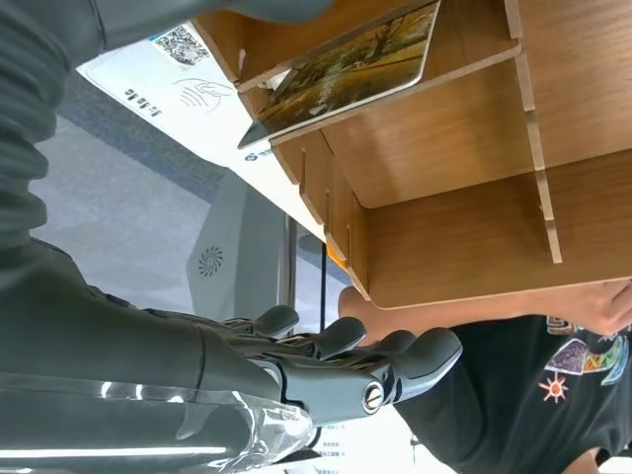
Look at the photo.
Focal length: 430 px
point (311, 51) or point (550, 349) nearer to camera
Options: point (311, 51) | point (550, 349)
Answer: point (311, 51)
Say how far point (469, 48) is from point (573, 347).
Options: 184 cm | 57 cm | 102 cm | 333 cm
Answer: 57 cm
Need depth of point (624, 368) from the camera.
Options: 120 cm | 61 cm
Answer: 61 cm
